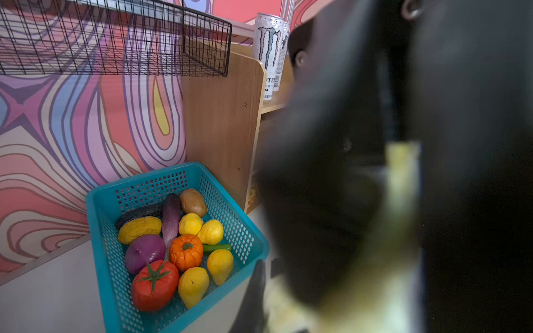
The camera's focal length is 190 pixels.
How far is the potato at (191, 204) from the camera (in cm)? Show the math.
True size ≈ 5.9 cm
Opposite edges: (182, 208), (203, 199)
Size in pixels = √((203 - 182)² + (208 - 199)²) = 23 px
Distance from the camera = focal length · true size / size in pixels = 190 · 5.9 / 23 = 48.7 cm
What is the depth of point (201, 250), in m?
0.413
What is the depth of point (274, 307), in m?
0.066
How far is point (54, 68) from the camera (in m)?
0.327
